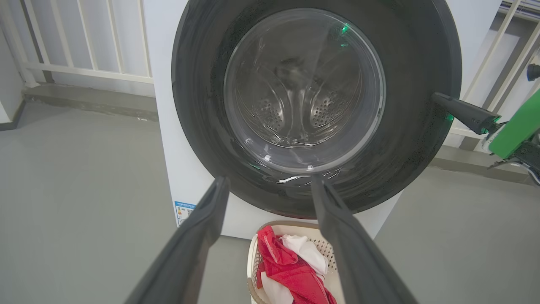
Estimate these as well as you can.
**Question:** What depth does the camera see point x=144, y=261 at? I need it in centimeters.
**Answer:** Roughly 57.8 centimeters from the viewpoint.

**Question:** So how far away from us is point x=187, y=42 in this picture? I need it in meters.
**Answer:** About 0.356 meters from the camera.

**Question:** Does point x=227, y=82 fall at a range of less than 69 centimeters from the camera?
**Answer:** Yes.

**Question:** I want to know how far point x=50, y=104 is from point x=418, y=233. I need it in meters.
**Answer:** Looks like 2.392 meters.

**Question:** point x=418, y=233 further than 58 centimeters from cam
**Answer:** Yes.

